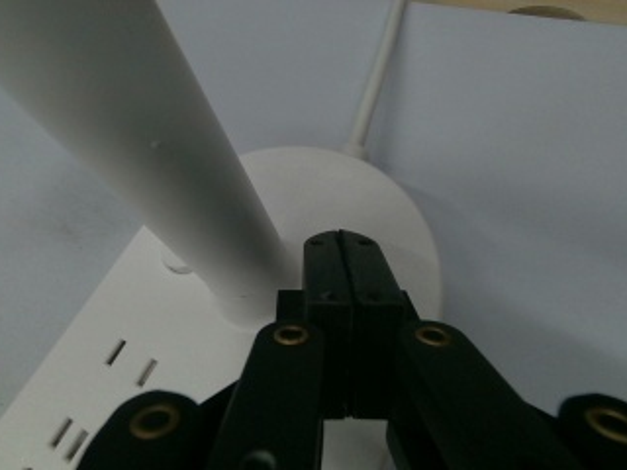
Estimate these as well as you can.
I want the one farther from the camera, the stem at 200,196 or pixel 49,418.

pixel 49,418

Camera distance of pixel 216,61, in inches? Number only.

8.5

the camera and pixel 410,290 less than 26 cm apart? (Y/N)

Y

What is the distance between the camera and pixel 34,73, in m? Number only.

0.045

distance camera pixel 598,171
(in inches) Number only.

5.8

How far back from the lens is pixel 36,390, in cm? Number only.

11.7

